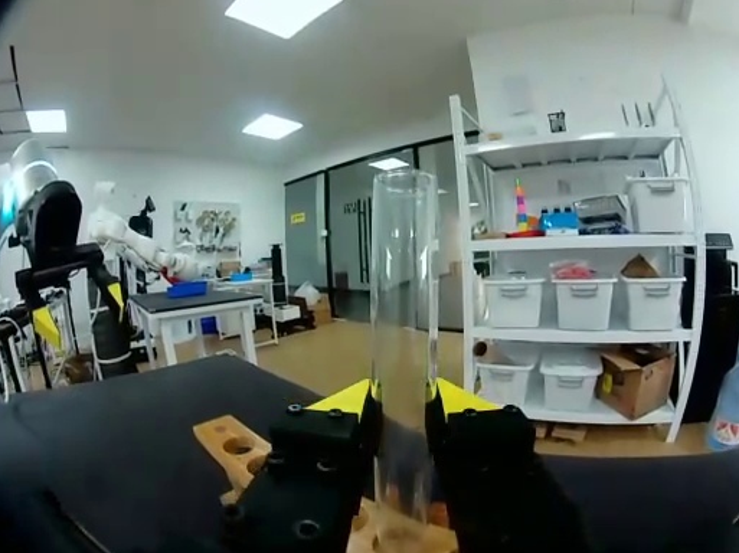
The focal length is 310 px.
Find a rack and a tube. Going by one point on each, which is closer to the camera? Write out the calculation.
Rack: at (625, 149), depth: about 119.4 cm
Tube: at (405, 218), depth: about 9.8 cm
Comparison: 9.8 < 119.4
Answer: tube
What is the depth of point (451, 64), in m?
2.328
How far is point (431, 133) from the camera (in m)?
3.374
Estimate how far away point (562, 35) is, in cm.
139.2
